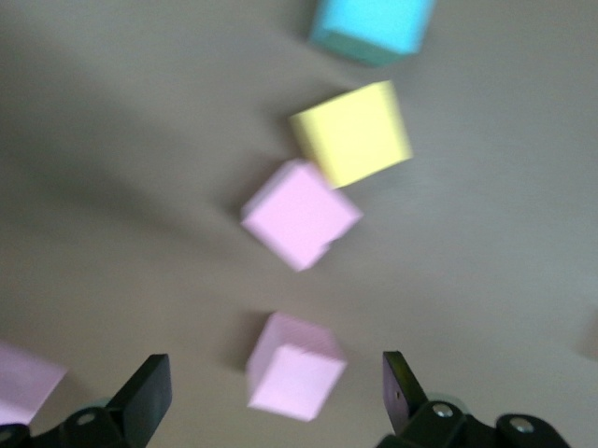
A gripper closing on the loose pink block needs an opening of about 82 mm.
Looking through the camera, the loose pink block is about 302 mm away.
